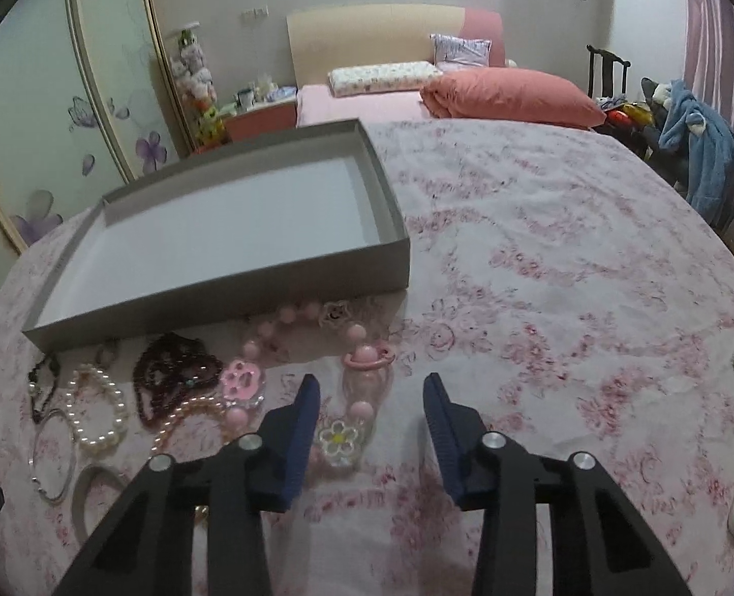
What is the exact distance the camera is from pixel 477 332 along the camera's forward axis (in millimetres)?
152

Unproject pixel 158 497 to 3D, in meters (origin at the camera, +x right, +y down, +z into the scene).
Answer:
(-0.051, 0.047, 0.051)

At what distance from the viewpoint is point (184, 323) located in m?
0.166

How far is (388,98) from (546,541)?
5.676 feet

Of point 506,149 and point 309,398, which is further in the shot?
point 506,149

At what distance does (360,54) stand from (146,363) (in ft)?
7.226

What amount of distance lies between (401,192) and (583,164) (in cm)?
24.0

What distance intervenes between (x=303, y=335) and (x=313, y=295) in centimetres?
2.2

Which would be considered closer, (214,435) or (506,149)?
(214,435)

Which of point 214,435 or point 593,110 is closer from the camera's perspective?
point 214,435

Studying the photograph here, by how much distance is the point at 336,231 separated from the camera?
21.2cm

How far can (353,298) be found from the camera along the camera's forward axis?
0.173 meters

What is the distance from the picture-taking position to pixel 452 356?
14.5 cm

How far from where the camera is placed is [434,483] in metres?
0.108

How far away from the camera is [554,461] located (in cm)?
6.9

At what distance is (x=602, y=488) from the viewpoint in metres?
0.050

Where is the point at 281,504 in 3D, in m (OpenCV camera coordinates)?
(-0.022, 0.051, 0.063)

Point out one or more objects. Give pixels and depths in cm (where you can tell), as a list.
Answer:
- dark red beads [171,377]: 14.6 cm
- pink charm bracelet [359,362]
